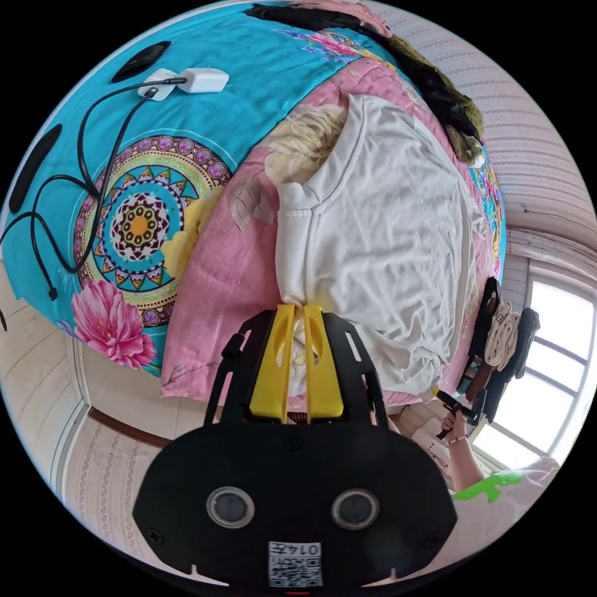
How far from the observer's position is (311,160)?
0.155 m

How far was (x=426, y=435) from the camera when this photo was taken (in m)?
1.295

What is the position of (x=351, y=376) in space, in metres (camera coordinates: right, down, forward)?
(0.023, 0.032, 0.073)

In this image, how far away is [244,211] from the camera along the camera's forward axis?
5.39 inches

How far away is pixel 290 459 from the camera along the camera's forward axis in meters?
0.041

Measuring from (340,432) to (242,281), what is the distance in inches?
5.46

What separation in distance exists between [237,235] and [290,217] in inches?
1.89

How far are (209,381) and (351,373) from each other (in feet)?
0.564

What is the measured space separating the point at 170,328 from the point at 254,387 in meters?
0.128

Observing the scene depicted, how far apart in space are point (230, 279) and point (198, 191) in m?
0.090

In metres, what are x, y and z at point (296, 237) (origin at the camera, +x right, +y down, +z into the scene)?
(-0.002, -0.058, 0.144)

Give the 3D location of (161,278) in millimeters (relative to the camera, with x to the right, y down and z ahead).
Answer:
(-128, -24, 131)

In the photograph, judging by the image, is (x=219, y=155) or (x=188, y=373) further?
(x=188, y=373)

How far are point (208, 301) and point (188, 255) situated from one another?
0.150ft

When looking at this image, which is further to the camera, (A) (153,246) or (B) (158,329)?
(B) (158,329)

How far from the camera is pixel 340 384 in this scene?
7.0 cm

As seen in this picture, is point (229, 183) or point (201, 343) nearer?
point (229, 183)

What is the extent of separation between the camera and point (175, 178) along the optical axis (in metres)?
0.112

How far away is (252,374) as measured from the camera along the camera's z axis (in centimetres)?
7.2

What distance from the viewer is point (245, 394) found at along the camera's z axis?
6.4cm

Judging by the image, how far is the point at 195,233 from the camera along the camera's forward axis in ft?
0.442
